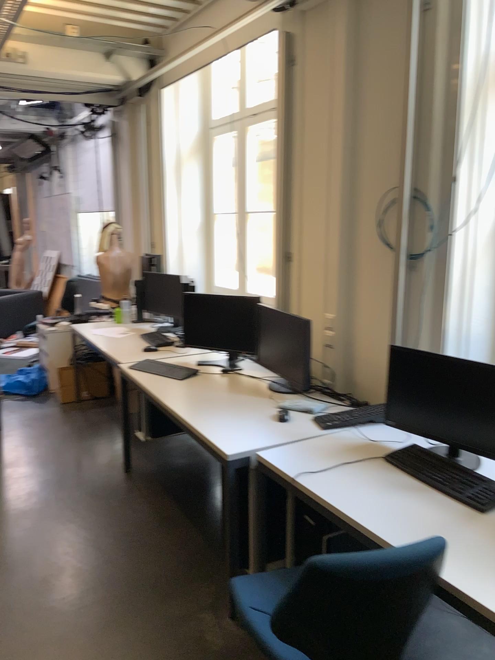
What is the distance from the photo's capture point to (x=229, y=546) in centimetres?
225

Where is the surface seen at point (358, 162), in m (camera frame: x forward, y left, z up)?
(2.82, -0.57, 0.82)

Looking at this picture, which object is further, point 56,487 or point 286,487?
point 56,487

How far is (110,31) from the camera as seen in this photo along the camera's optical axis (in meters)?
4.61

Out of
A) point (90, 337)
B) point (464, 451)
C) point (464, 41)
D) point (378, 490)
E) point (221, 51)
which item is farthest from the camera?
point (90, 337)

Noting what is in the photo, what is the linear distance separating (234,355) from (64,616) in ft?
5.47

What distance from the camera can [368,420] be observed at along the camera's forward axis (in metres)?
2.48

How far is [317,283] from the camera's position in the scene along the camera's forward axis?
3.20 m

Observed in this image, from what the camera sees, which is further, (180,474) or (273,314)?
(180,474)

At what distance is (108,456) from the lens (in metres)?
3.86

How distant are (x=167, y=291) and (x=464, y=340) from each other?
2.58 m

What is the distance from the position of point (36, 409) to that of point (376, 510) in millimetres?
3848

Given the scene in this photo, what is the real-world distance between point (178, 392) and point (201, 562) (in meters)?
0.85

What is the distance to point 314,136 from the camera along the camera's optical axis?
308 centimetres

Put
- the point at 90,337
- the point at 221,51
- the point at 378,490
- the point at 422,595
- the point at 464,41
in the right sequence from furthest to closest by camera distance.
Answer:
the point at 90,337, the point at 221,51, the point at 464,41, the point at 378,490, the point at 422,595

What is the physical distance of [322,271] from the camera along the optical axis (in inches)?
124

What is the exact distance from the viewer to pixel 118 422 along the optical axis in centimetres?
448

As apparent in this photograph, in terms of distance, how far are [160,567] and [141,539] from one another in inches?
10.8

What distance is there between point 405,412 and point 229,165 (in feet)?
10.7

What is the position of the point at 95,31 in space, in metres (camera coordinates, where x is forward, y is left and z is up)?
(4.53, 1.25, 2.41)

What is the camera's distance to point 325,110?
2992mm

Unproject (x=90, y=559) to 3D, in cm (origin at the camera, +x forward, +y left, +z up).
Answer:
(268, 76, -116)

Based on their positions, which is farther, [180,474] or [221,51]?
[221,51]
